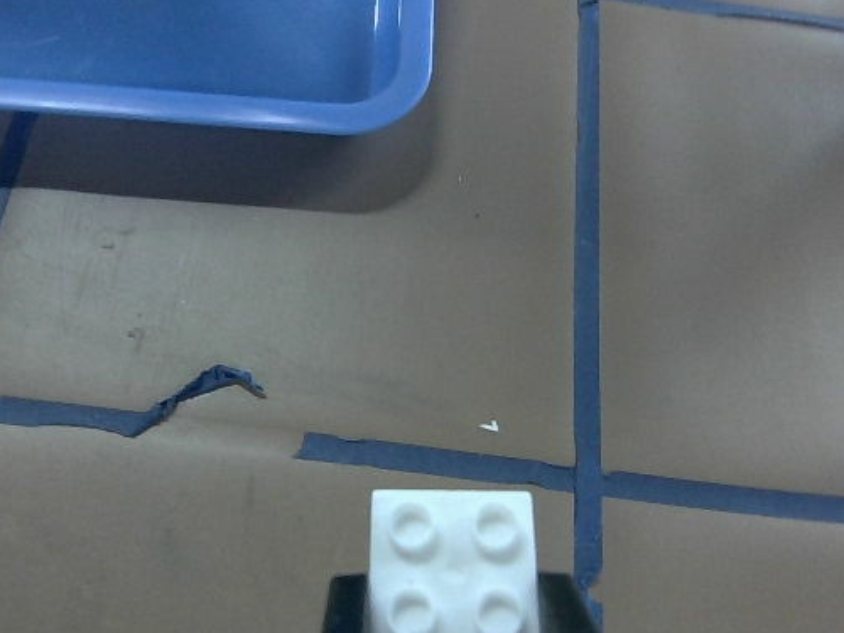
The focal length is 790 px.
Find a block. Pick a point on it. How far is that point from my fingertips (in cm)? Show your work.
Where the fingertips would meet: pixel (451, 623), depth ≈ 16.0 cm
Block: pixel (451, 576), depth ≈ 14.7 cm
Ahead = object depth - fingertip depth = 14.7 - 16.0 = -1.3 cm
Right of the fingertips ≈ -0.1 cm
Down from the fingertips ≈ -1.3 cm
Total distance = √(ahead² + right² + down²) = √((-1.3)² + (-0.1)² + (-1.3)²) = 1.8 cm
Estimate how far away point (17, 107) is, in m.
0.292
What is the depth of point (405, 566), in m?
0.148
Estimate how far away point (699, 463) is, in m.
0.286
